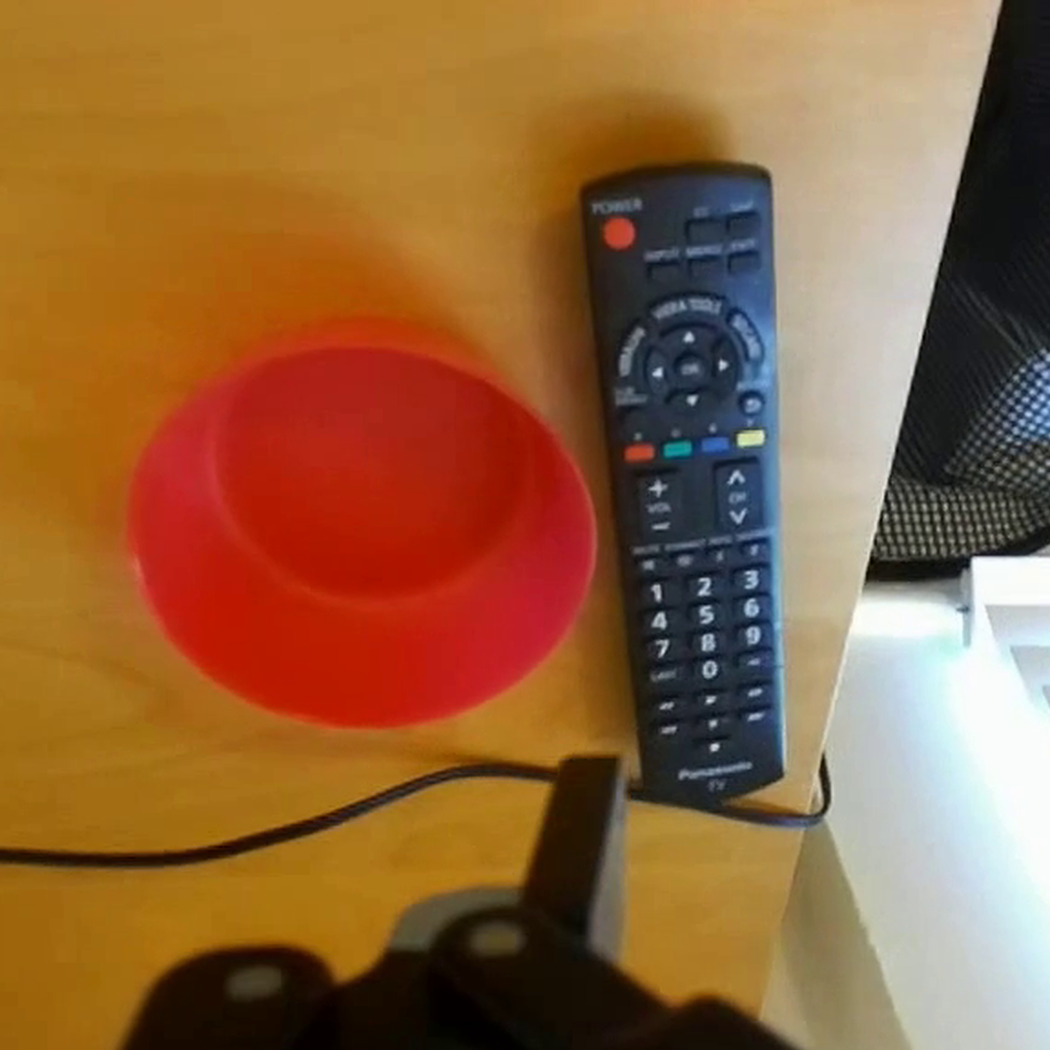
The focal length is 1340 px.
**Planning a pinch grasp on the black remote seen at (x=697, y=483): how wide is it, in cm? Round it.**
5

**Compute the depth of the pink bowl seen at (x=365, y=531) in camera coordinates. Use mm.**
400

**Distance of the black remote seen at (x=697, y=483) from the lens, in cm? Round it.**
39

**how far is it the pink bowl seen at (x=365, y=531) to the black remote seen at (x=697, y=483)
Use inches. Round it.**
4

